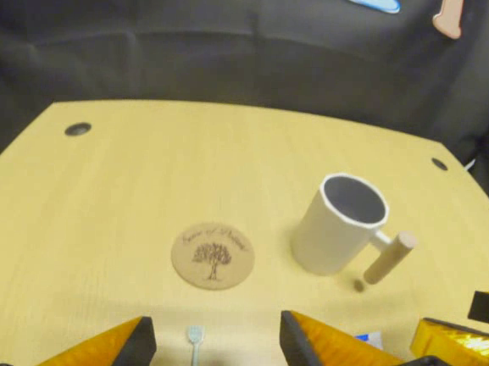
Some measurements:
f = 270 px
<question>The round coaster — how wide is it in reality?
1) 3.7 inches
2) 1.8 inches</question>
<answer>1</answer>
